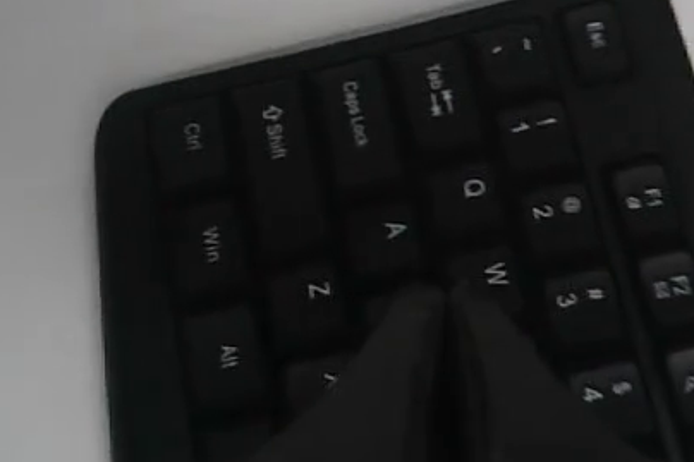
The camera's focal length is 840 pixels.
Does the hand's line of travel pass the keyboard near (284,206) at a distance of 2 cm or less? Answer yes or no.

No.

